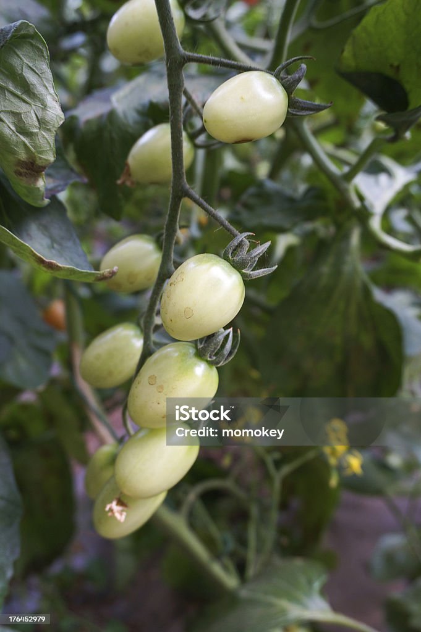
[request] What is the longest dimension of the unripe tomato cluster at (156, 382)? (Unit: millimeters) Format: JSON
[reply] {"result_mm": 122}
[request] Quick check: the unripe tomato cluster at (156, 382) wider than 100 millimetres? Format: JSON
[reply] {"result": false}
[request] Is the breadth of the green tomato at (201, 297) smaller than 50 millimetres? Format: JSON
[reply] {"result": true}
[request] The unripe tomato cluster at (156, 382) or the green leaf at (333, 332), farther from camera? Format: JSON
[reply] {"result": "green leaf"}
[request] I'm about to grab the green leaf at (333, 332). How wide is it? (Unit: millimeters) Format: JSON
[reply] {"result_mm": 95}
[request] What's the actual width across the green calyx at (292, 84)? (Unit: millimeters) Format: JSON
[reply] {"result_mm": 23}
